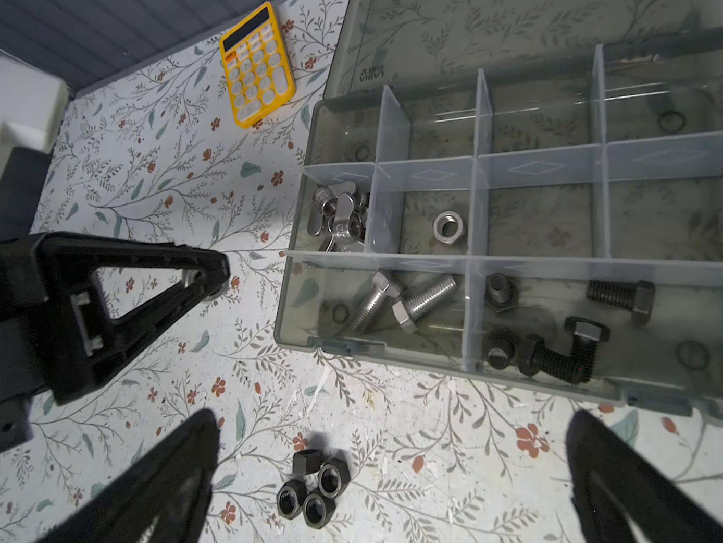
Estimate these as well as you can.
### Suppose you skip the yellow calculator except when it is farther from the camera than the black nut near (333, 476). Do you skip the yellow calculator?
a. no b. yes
a. no

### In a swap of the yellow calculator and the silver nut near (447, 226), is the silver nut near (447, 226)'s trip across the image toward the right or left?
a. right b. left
b. left

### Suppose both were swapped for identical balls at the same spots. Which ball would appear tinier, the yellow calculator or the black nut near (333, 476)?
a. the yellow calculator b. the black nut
a. the yellow calculator

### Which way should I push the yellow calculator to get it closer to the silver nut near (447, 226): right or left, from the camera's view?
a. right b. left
a. right

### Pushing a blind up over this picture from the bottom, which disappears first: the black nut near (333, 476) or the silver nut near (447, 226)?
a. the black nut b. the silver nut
a. the black nut

